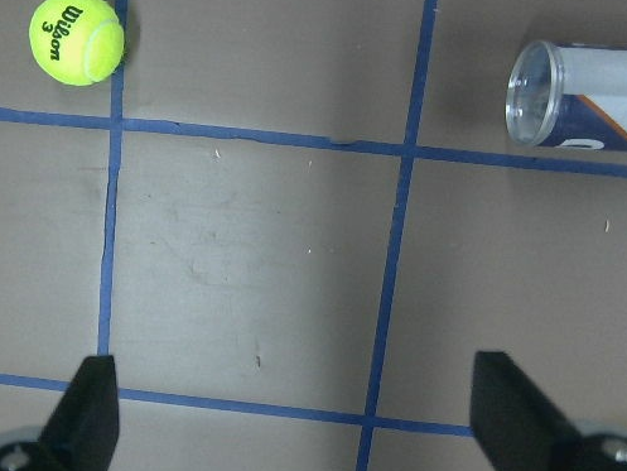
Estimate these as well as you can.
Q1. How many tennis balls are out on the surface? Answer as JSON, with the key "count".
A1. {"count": 1}

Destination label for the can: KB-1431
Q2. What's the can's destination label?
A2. KB-1431

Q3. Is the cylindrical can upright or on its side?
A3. The can is lying on its side.

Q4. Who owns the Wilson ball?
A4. Can't tell from the photo.

Q5. How far the fingers are from the tennis ball bucket at <582, 113>? In centimetres, please.
A5. 33.2

